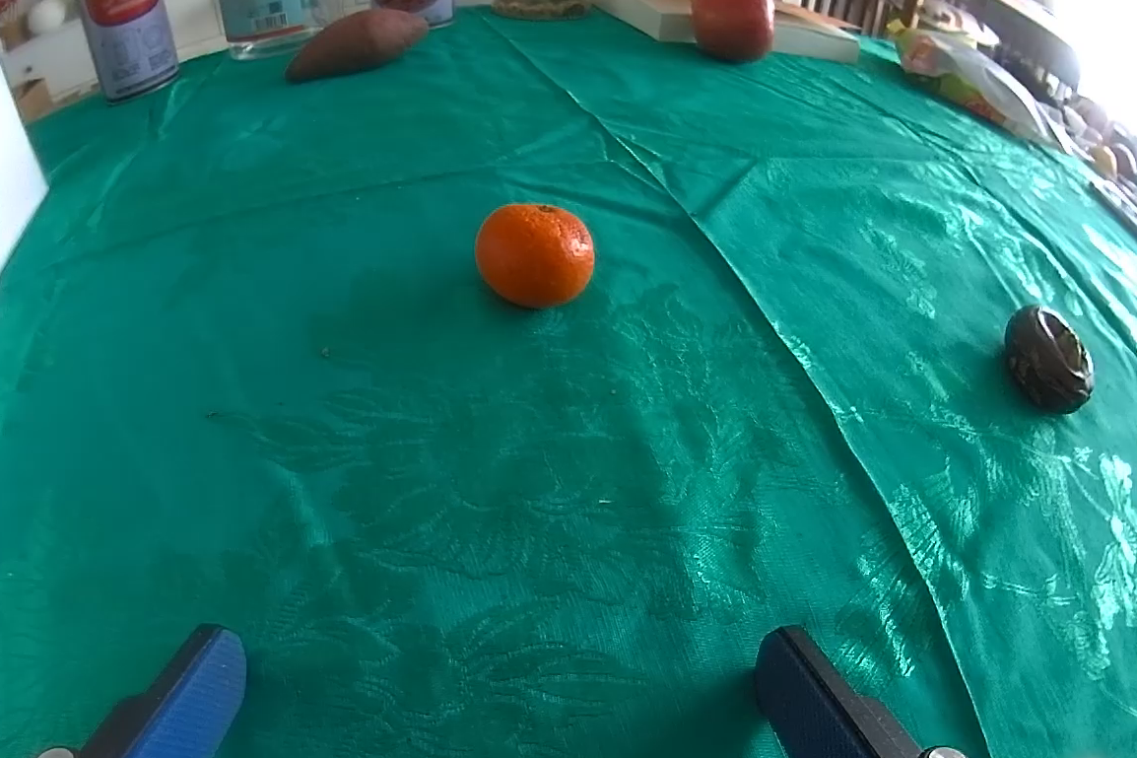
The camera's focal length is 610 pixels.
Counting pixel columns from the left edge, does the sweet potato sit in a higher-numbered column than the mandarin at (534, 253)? no
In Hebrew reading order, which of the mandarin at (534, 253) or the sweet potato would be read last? the sweet potato
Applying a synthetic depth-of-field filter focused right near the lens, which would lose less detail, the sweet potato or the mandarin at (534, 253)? the mandarin
